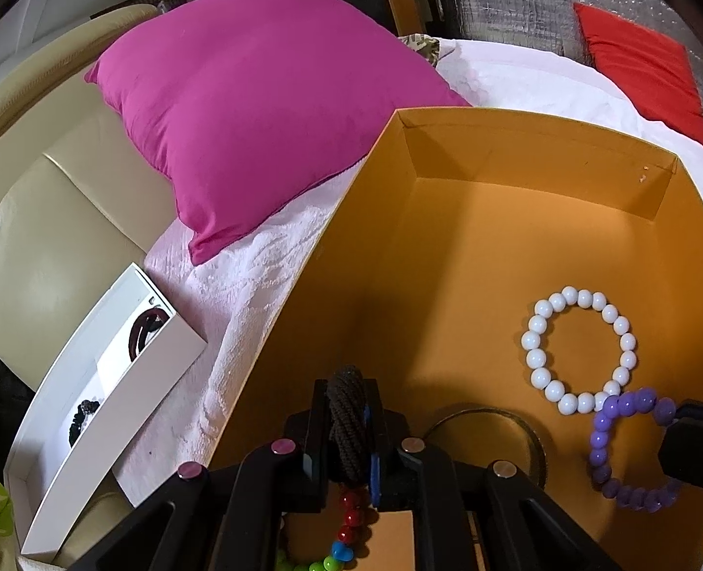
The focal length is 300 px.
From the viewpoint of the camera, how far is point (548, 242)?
15.1 centimetres

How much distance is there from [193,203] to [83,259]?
0.497ft

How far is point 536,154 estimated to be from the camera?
15.4 cm

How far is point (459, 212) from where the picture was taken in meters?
0.186

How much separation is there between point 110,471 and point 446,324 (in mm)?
316

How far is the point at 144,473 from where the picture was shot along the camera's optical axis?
0.156m

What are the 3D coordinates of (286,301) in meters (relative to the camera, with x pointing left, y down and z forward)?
(0.025, 0.006, 0.114)

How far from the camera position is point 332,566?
0.292 ft

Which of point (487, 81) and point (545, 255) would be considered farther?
point (487, 81)

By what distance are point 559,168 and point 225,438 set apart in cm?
23.4

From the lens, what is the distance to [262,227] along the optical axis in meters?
0.257

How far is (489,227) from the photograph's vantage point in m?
0.172

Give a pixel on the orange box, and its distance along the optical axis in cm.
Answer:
(511,249), 15.7 cm

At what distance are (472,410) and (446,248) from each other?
95 millimetres

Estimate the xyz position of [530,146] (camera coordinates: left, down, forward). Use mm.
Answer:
(-114, -91, 152)

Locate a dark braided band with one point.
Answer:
(347, 425)

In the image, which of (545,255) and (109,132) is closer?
(545,255)

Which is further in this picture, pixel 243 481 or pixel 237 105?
pixel 237 105

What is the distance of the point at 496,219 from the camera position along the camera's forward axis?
0.569ft
